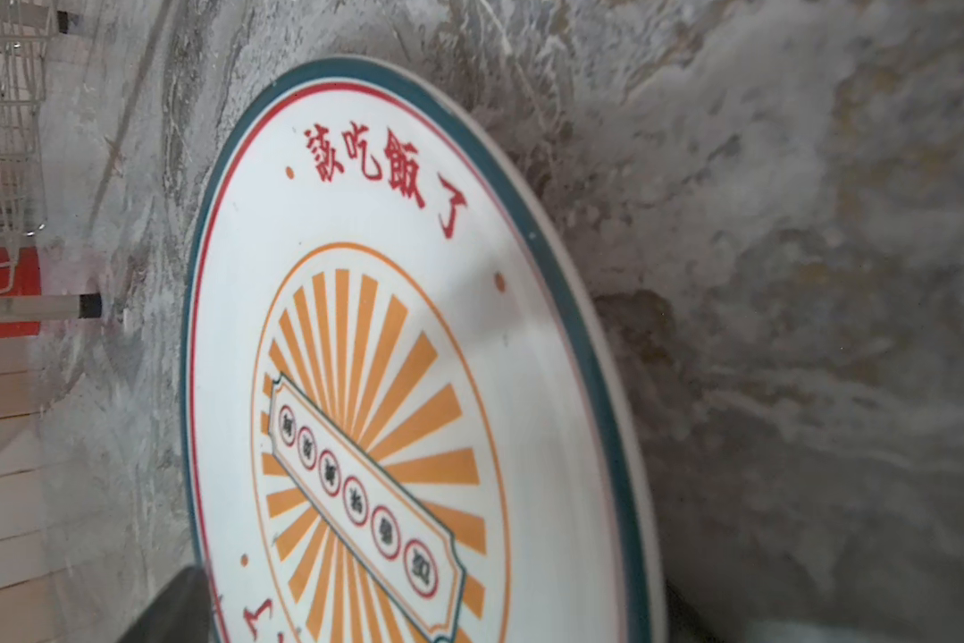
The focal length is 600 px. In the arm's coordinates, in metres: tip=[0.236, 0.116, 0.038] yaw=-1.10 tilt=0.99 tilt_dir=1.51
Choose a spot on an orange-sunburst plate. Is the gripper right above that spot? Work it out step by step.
Orange-sunburst plate: at (386, 379)
Where the gripper would land: (487, 559)
Error right in the picture ≈ -0.036 m
Error up in the picture ≈ 0.023 m
Picture right, in the arm's axes = (cos(yaw), sin(yaw)) = (cos(-1.10), sin(-1.10)) = (0.454, -0.891)
Picture up, in the arm's axes = (-sin(yaw), cos(yaw)) = (0.891, 0.454)
Move = error right × picture right + error up × picture up = -0.036 × (0.454, -0.891) + 0.023 × (0.891, 0.454) = (0.004, 0.043) m
Goal = tip + move = (0.236, 0.116) + (0.004, 0.043) = (0.240, 0.159) m
Length of the move = √(0.004² + 0.043²) = 0.043 m
Lined up (within 0.02 m)? 0.043 ≥ 0.02, so no
